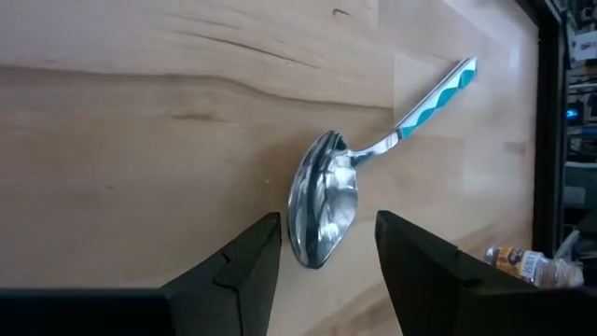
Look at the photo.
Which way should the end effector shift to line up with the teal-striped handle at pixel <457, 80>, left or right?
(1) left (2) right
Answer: 2
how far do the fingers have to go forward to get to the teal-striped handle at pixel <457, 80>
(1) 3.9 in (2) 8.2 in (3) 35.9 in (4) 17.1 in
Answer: 1
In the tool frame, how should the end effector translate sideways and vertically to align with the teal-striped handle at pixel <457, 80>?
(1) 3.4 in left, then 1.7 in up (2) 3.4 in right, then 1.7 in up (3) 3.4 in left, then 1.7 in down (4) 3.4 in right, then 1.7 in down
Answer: 2
